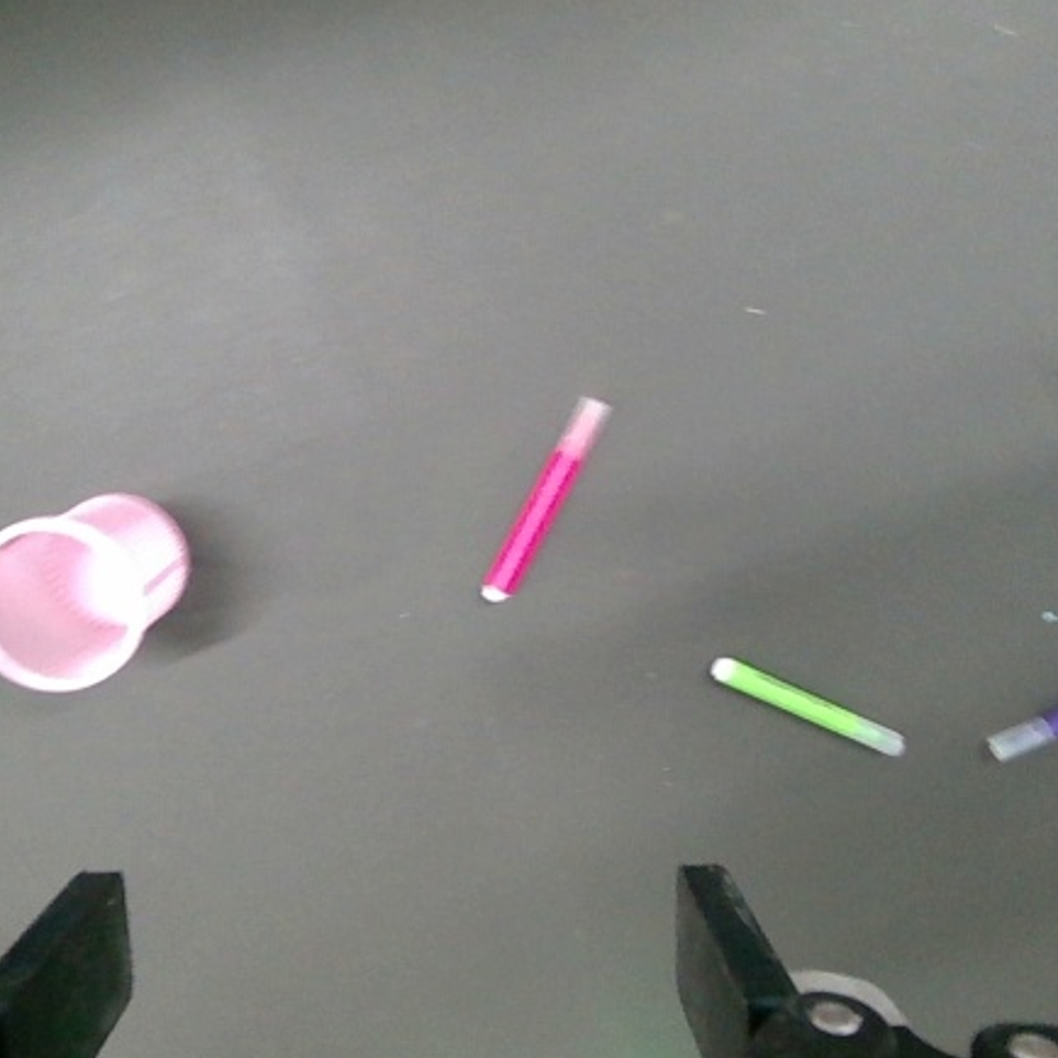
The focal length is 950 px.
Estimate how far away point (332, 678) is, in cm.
59.3
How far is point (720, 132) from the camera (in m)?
0.53
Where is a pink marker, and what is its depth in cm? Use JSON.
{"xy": [544, 498], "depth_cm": 56.5}
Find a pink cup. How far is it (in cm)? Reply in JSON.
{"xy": [71, 591], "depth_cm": 56.6}
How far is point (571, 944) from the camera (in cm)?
64.0
